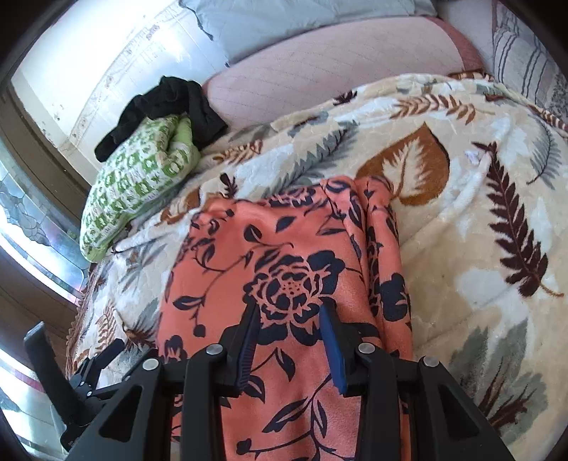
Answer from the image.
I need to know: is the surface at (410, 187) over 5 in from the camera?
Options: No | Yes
Yes
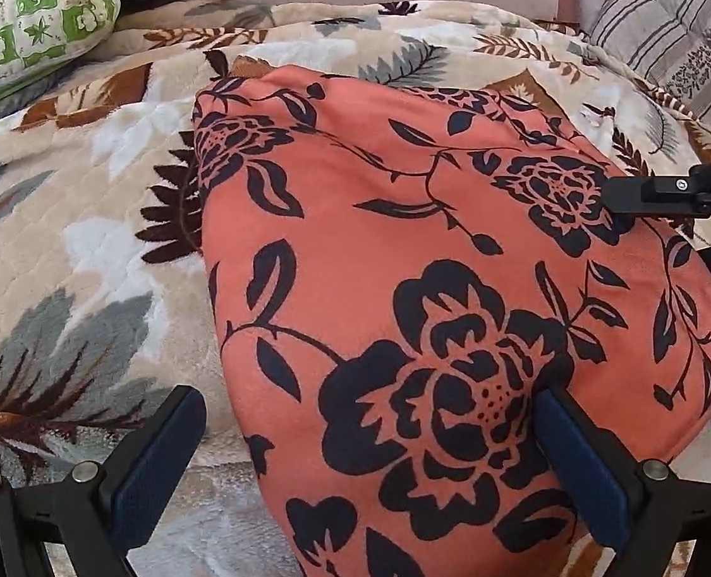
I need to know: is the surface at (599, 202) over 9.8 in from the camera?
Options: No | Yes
No
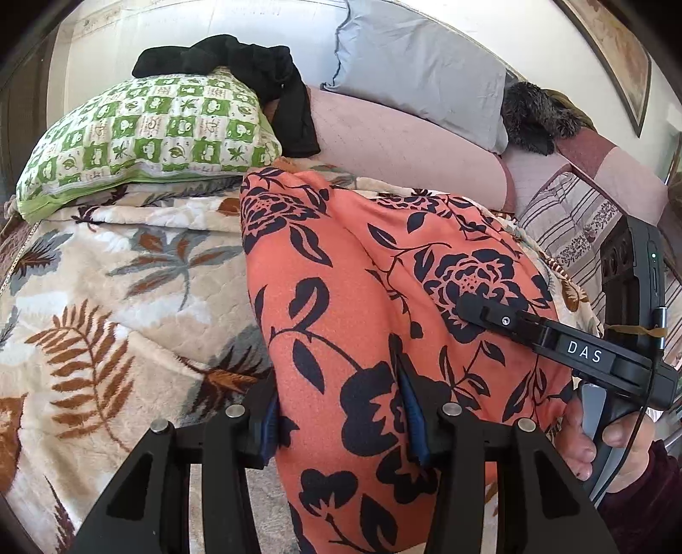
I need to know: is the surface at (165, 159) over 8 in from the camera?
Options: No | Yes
Yes
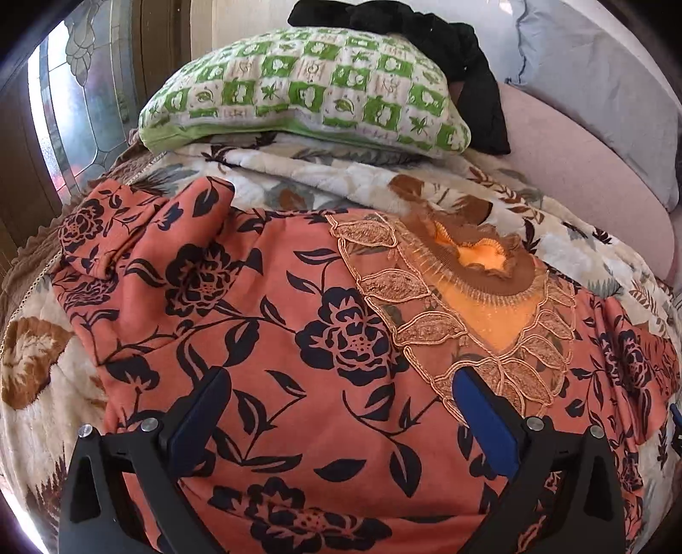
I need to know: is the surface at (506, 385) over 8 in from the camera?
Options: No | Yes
No
